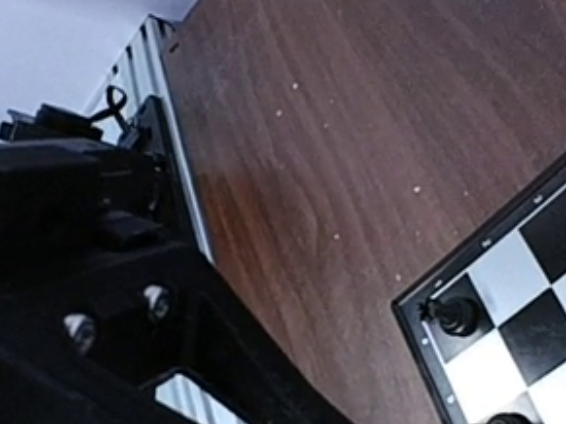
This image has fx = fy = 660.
Input: How far into the scene is pixel (563, 59), counting from the camera, in meters? Round it. Answer in JSON.
Output: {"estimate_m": 0.30}
Input: What's the z-distance of pixel (98, 205) from the camera, in meters? Round it. Answer in JSON.
Output: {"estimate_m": 0.13}
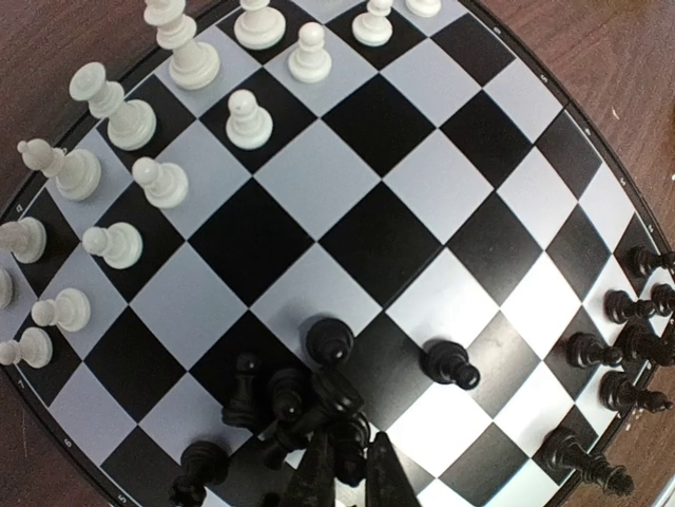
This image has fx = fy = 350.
Input: How far into the scene is pixel (435, 487), counting from the camera, in meters? Round it. Answer in JSON.
Output: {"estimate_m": 0.12}
Input: What's the z-distance of pixel (158, 433) from the camera, in meters? Round it. Answer in JSON.
Output: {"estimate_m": 0.11}
